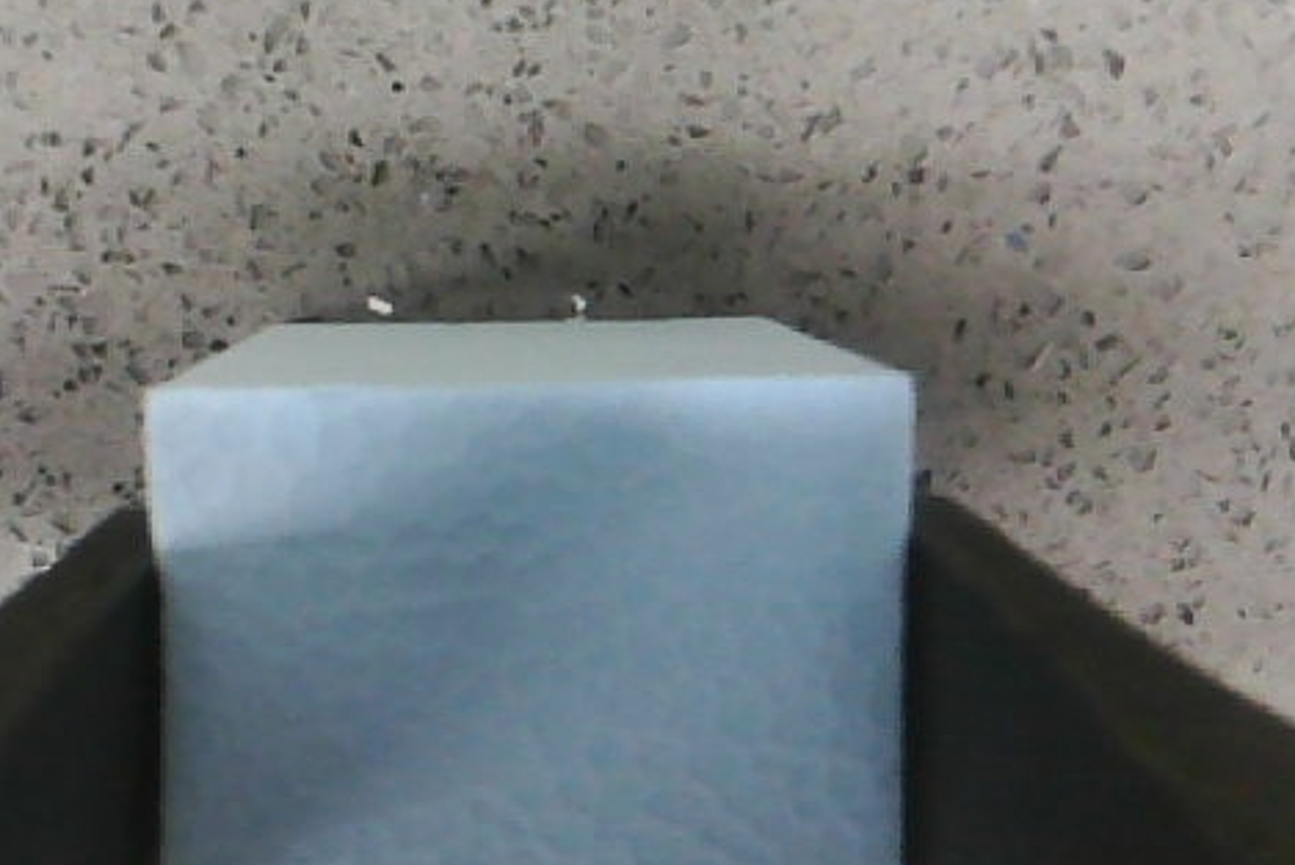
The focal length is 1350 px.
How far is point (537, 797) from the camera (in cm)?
10.3
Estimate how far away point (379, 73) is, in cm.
16.4
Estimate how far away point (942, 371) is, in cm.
16.9
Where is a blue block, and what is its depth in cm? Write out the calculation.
Location: (537, 598)
Opposite edges: (169, 660), (898, 660)
Span in the image = 898 − 169 = 729 px
Physical span ≈ 5.5 cm
Distance from the camera = focal length × physical span / span in the image = 1350 × 5.5 / 729 = 10.2 cm
